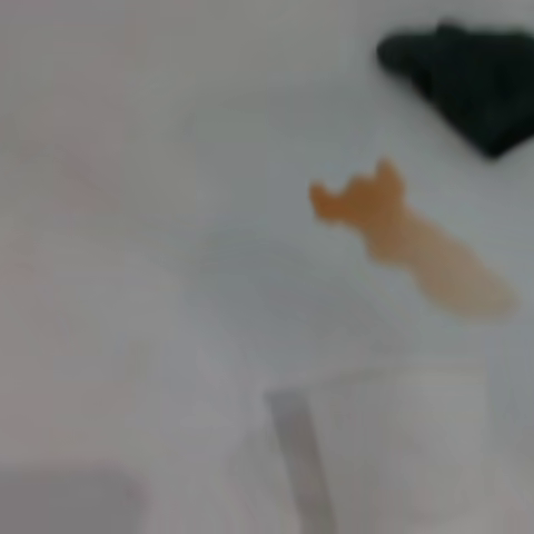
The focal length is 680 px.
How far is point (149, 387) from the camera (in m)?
0.286
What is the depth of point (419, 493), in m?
0.293
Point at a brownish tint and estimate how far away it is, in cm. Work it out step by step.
Position in the image: (401, 238)
Opposite edges: (348, 185), (512, 308)
Apparent size = sqrt((512 - 348)^2 + (308 - 185)^2) = 205 px
Real size ≈ 10.7 cm
Depth = focal length * real size / apparent size = 680 * 10.7 / 205 = 35.5 cm
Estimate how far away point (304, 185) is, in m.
0.354
